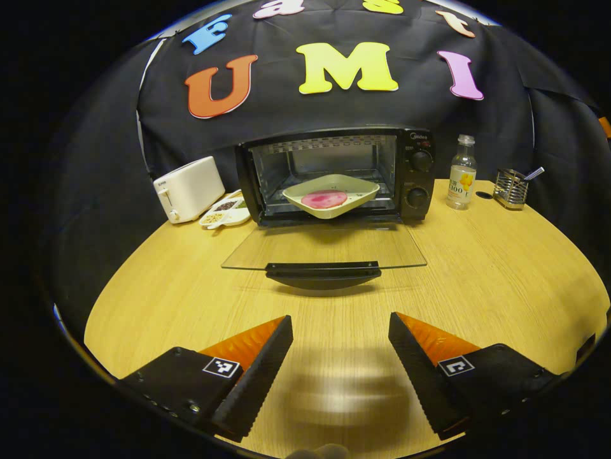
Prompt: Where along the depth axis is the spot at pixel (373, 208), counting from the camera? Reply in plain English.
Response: The depth of the spot at pixel (373, 208) is 33.3 centimeters.

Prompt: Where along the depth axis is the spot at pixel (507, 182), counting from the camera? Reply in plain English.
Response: The depth of the spot at pixel (507, 182) is 29.6 centimeters.

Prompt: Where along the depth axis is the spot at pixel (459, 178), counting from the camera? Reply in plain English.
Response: The depth of the spot at pixel (459, 178) is 30.9 centimeters.

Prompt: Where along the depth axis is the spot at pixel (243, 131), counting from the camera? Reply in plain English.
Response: The depth of the spot at pixel (243, 131) is 59.0 centimeters.

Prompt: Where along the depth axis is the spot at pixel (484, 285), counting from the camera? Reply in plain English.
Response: The depth of the spot at pixel (484, 285) is 17.4 centimeters.

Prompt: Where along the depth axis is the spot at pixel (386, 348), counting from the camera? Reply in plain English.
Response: The depth of the spot at pixel (386, 348) is 15.5 centimeters.

